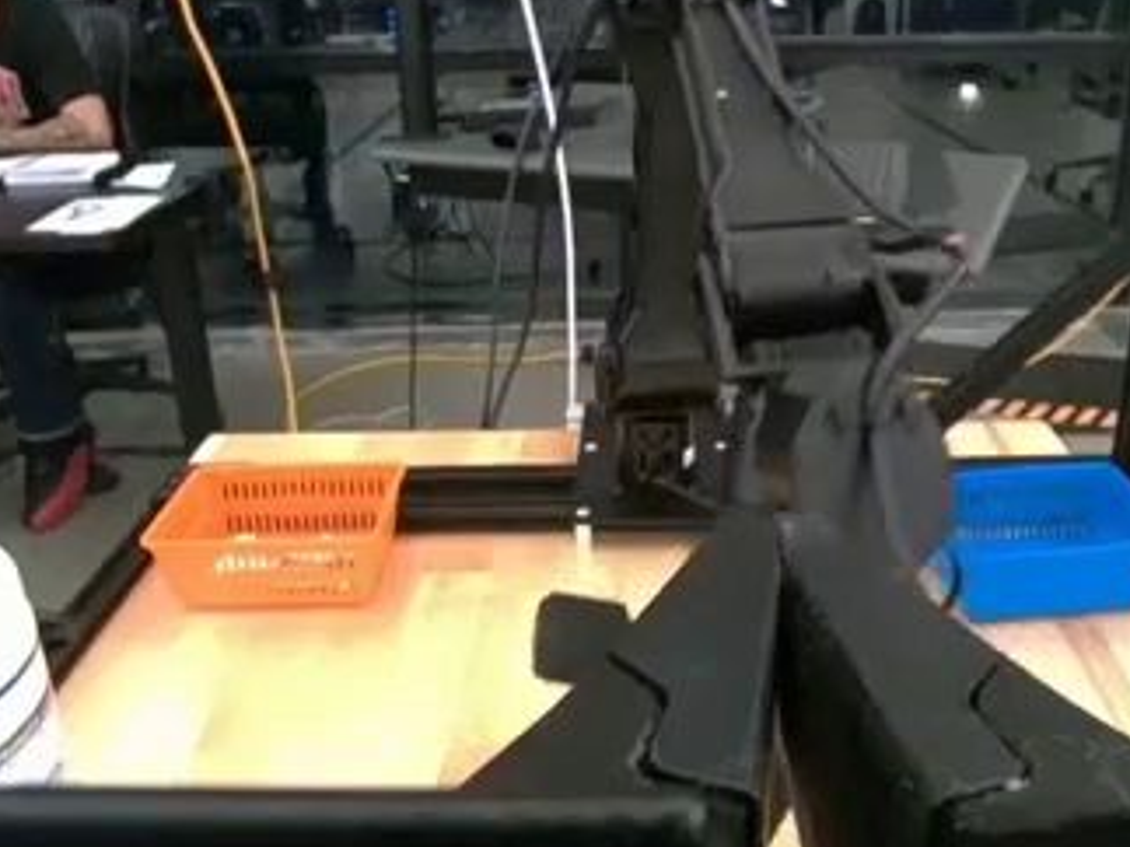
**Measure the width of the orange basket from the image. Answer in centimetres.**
My estimate is 15.8 centimetres.

